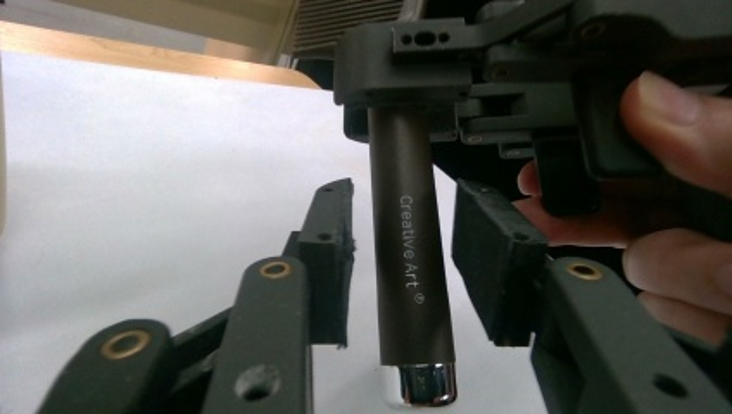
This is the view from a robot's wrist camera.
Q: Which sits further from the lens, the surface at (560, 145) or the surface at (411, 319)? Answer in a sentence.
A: When the surface at (411, 319) and the surface at (560, 145) are compared by camera distance, the farther is the surface at (560, 145).
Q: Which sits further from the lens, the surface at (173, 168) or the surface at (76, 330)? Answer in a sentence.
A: When the surface at (76, 330) and the surface at (173, 168) are compared by camera distance, the farther is the surface at (173, 168).
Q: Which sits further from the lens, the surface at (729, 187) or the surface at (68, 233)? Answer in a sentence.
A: When the surface at (68, 233) and the surface at (729, 187) are compared by camera distance, the farther is the surface at (68, 233).
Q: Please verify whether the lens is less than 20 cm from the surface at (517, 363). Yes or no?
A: no
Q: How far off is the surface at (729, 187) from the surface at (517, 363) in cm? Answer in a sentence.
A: From the surface at (517, 363) to the surface at (729, 187) it is 18.5 cm.
